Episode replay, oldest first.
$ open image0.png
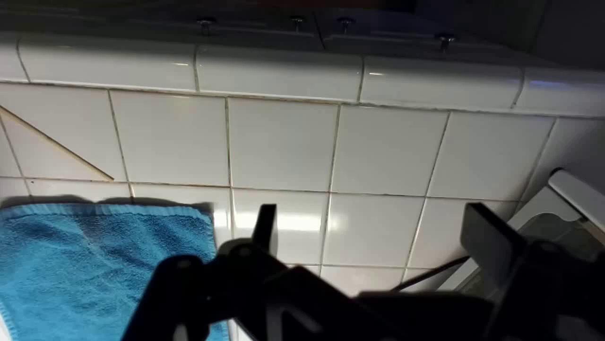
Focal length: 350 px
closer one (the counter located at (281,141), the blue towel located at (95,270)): The counter.
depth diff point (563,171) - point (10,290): -8.6cm.
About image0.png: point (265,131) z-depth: 35.9cm.
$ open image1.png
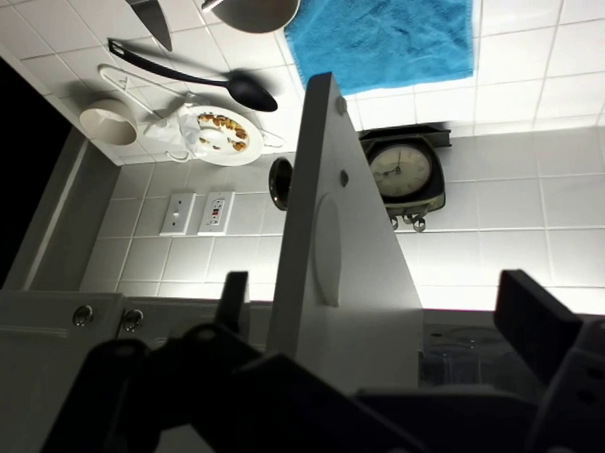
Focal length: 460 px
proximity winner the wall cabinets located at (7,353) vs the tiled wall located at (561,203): The wall cabinets.
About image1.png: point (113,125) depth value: 104.3cm.
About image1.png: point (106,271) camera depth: 110.8cm.
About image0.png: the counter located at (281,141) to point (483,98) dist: 20.5cm.
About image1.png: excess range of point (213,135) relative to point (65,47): 16.7cm.
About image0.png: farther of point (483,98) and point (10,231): Point (10,231).
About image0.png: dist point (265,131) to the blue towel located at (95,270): 29.1cm.
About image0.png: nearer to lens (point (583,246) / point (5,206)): Point (583,246).
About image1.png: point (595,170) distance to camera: 90.3cm.
